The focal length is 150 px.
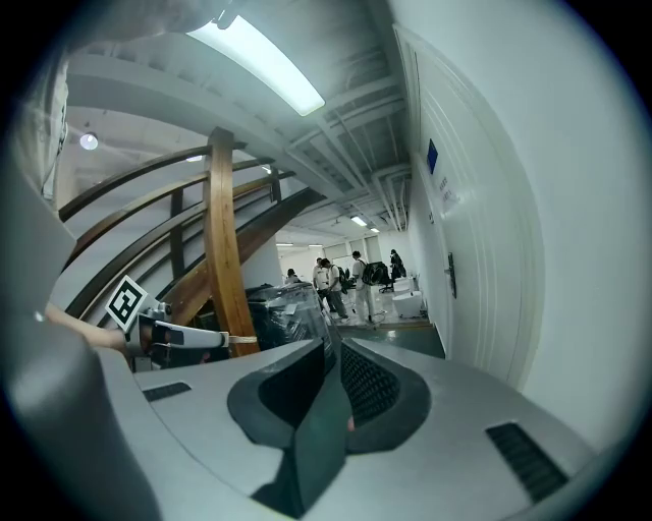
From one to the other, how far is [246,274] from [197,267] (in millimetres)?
1753

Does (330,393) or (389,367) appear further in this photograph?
(330,393)

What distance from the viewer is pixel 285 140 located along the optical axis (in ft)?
4.300

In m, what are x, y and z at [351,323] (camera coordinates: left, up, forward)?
(-0.534, -1.446, 3.544)

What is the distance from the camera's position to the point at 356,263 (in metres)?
3.410

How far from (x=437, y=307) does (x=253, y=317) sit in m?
2.185

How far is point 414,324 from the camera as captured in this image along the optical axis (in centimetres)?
264.3

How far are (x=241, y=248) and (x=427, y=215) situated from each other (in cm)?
183.2

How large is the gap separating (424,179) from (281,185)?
3234 mm

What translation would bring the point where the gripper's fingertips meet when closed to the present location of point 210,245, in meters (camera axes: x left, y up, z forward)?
(0.676, 0.153, 0.643)

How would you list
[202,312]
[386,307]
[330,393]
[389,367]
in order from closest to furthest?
[389,367], [202,312], [330,393], [386,307]

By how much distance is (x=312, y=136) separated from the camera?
1130 millimetres

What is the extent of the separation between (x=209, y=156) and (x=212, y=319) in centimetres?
128.1

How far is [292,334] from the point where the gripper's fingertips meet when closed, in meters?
1.373

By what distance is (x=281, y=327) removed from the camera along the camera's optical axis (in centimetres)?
126.1

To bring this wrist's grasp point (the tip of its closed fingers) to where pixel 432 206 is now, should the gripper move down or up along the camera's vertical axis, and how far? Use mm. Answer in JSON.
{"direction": "up", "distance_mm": 533}

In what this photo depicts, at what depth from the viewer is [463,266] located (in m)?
0.751

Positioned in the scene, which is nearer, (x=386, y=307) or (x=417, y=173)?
(x=417, y=173)

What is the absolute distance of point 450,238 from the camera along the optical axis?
90.3cm

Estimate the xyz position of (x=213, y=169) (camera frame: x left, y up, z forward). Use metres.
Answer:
(0.734, 0.593, 0.745)

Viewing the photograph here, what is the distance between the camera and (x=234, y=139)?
0.939 m

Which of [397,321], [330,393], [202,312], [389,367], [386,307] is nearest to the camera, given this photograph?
[389,367]

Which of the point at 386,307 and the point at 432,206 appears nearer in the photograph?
the point at 432,206

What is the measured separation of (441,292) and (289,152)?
2.103 m

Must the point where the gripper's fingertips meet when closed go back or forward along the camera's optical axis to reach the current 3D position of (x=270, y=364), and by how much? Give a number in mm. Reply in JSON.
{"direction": "back", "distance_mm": 40}

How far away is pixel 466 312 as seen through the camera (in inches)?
29.36

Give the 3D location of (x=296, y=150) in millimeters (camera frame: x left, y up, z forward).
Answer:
(363, 1256, 1463)
